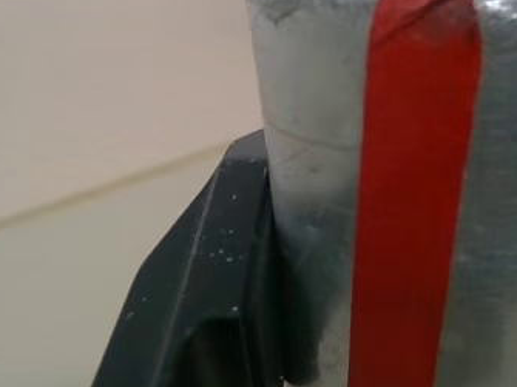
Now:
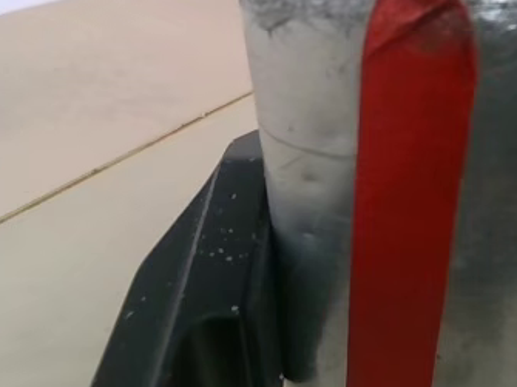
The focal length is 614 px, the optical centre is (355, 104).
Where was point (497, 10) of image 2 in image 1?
moved
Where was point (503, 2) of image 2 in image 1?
moved
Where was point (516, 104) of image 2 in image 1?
moved
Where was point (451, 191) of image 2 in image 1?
moved
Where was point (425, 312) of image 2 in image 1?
moved
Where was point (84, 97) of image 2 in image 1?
hidden
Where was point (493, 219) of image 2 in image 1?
moved
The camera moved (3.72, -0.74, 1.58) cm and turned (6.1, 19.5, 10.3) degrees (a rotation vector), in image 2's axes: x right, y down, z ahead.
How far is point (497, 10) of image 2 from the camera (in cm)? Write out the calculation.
Same point in image 1: it moved, so can't triangulate
Depth ≈ 5.5 cm
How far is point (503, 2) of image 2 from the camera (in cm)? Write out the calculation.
Same point in image 1: it moved, so can't triangulate
Depth ≈ 5.5 cm
